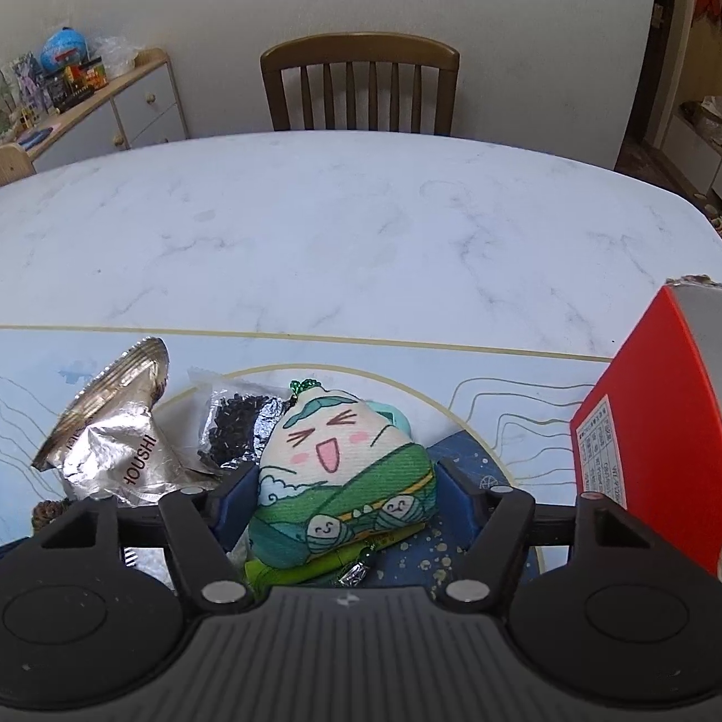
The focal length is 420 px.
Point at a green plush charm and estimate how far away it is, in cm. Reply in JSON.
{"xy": [342, 477], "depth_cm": 12.6}
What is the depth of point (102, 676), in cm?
3.4
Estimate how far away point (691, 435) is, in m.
0.099
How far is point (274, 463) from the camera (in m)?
0.132
